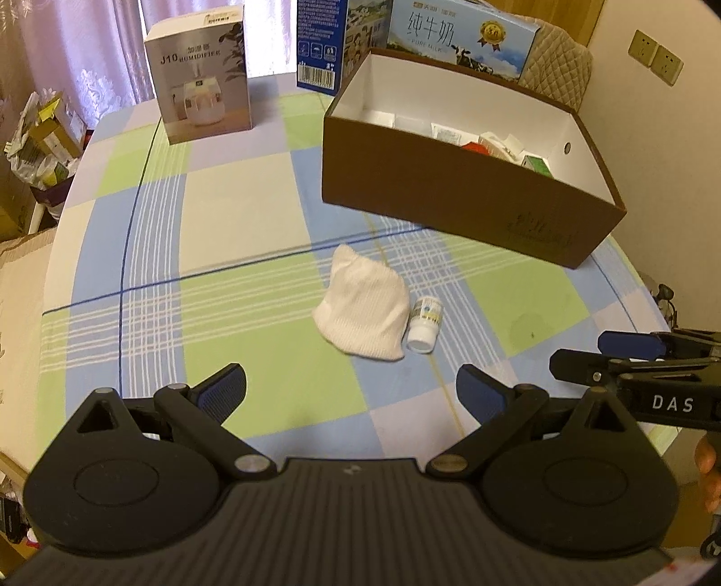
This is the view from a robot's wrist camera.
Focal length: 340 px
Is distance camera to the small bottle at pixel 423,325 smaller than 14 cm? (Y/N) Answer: N.
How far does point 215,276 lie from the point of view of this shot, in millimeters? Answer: The camera is 322 mm from point 215,276.
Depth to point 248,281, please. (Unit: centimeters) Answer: About 32.2 cm from the camera.
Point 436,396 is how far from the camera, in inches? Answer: The camera is 10.8 in from point 436,396.
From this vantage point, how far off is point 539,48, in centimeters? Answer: Looks like 57.9 cm.
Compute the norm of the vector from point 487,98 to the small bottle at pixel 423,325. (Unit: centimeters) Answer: Close to 38.6 cm.
